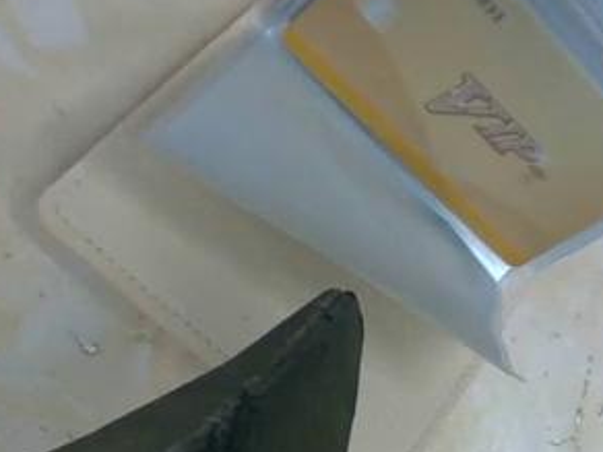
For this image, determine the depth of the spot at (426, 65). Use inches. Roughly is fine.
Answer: 8 in
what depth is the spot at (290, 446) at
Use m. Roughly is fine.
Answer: 0.11 m
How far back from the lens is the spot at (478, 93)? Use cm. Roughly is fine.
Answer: 20 cm
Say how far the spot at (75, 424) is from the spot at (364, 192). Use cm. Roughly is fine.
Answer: 8 cm
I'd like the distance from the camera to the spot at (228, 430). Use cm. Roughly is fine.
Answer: 9 cm
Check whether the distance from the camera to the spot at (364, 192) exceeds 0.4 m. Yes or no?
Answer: no
